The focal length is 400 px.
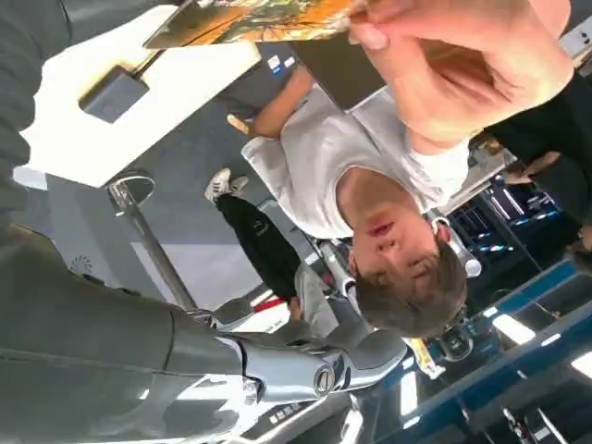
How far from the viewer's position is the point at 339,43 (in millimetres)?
313

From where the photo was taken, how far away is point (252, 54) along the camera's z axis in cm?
55.8

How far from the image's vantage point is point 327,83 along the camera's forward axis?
0.997 ft

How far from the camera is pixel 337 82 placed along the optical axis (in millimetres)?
301

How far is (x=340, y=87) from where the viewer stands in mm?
297

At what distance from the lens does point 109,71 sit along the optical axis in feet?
1.46
